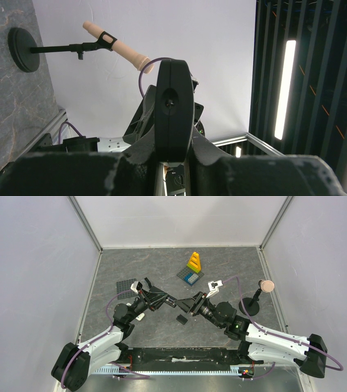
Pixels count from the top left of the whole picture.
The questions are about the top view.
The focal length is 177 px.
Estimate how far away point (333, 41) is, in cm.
168.6
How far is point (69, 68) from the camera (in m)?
0.70
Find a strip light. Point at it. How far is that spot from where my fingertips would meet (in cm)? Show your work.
Where the fingertips would meet: pixel (173, 121), depth: about 14.9 cm
Strip light: pixel (285, 89), depth: about 208.4 cm
Ahead = object depth - fingertip depth = 208.4 - 14.9 = 193.5 cm
Right of the fingertips: about 130.3 cm
Down from the fingertips: about -11.6 cm
Straight-line distance = sqrt(ahead^2 + right^2 + down^2) = sqrt(193.5^2 + 130.3^2 + (-11.6)^2) = 233.6 cm
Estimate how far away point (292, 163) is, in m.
0.03
